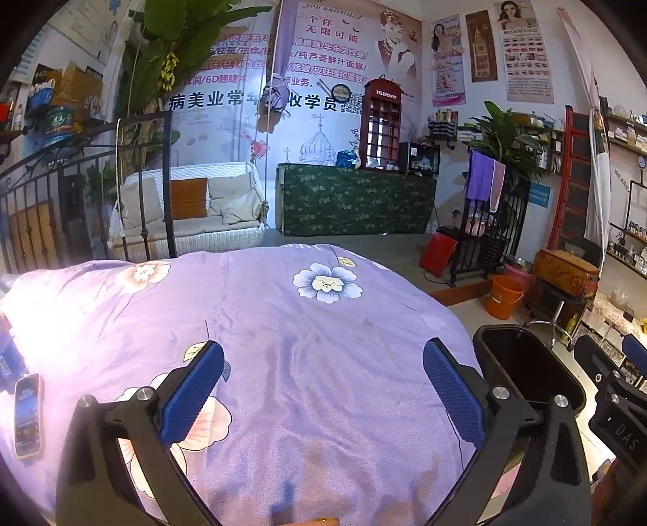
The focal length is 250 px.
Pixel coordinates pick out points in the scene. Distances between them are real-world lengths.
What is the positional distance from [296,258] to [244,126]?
8.230 feet

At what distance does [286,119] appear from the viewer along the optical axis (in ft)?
8.121

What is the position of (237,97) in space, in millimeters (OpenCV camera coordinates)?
(-990, -1972, 2173)

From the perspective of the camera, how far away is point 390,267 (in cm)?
202.9

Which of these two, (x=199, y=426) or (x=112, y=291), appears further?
(x=112, y=291)

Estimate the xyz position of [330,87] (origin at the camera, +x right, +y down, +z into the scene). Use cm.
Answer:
(6.7, -226.3, 244.2)

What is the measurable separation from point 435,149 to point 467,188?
71.97 inches

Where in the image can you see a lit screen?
[27,415]

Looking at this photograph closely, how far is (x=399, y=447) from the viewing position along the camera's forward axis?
0.669 ft

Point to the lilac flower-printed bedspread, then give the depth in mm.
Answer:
(316, 348), 368 mm

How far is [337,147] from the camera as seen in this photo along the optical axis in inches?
110.79

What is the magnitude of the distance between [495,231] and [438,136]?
5.353ft

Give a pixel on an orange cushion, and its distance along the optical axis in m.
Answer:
[190,215], 1.759 m

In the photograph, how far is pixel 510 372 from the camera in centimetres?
48.1

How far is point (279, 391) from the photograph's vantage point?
27.7 cm

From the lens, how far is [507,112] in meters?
1.645

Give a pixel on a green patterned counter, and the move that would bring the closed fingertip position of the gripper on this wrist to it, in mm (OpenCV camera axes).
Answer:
[356,200], offset (349, -822, 2542)

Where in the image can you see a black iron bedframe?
(81, 190)

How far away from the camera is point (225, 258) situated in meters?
0.604

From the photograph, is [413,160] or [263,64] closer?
[263,64]

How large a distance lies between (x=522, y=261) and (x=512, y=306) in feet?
1.898

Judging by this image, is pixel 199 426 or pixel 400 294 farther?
pixel 400 294
